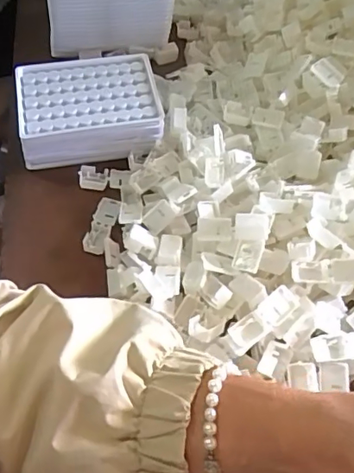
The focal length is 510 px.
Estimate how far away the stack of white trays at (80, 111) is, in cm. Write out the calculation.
Edge pixels: (17, 120), (162, 104)
Real size ≈ 14.0 cm
Size in pixels = √((162 − 17)² + (120 − 104)²) = 146 px
Distance from the camera = focal length × real size ÷ size in pixels = 510 × 14.0 ÷ 146 = 48.9 cm
